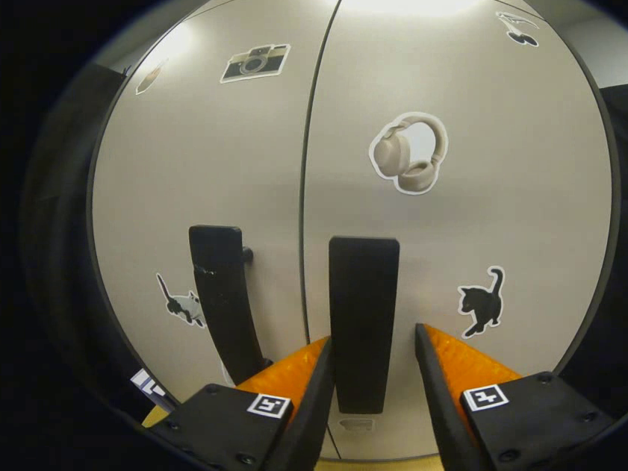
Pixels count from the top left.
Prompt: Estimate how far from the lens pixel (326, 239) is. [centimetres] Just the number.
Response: 14.2

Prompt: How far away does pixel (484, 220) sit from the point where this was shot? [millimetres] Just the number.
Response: 120

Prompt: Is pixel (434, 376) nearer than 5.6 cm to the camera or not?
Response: no

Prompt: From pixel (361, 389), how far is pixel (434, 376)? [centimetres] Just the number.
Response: 6.8

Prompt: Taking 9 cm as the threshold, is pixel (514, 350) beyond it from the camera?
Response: yes

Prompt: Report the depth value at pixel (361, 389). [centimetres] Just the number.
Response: 12.2

